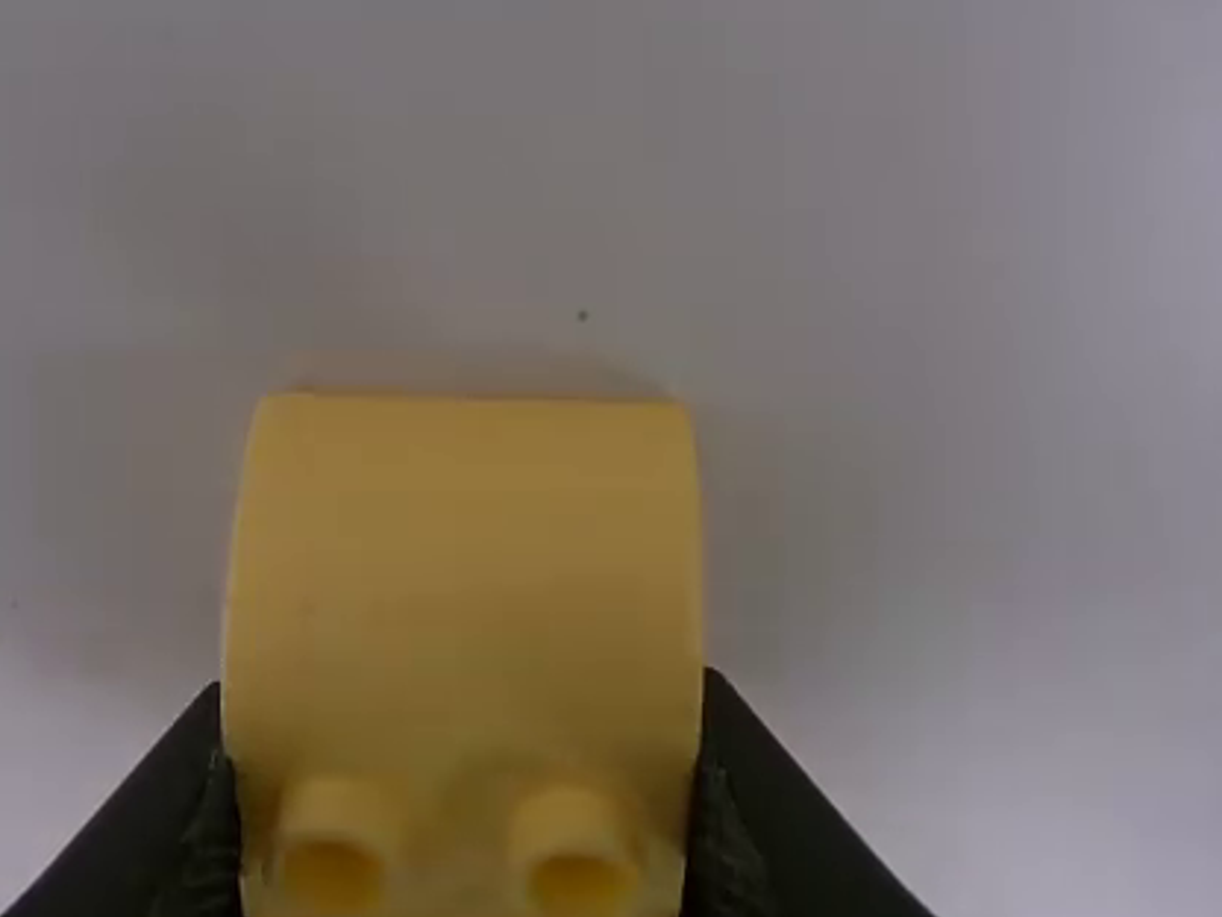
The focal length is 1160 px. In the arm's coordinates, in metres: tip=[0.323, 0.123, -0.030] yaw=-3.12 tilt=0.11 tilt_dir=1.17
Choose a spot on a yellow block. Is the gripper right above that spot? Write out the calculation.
Yellow block: pixel (468, 568)
Spot straight below the gripper: (467, 738)
Error right in the picture ≈ 0.001 m
Error up in the picture ≈ 0.024 m
Picture right, in the arm's axes = (cos(yaw), sin(yaw)) = (cos(-3.12), sin(-3.12)) = (-1.000, -0.022)
Picture up, in the arm's axes = (-sin(yaw), cos(yaw)) = (0.022, -1.000)
Move = error right × picture right + error up × picture up = 0.001 × (-1.000, -0.022) + 0.024 × (0.022, -1.000) = (0.000, -0.024) m
Goal = tip + move = (0.323, 0.123) + (0.000, -0.024) = (0.323, 0.099) m
Distance to move = √(0.000² + (-0.024)²) = 0.024 m
Lined up (within 0.02 m)? 0.024 ≥ 0.02, so no
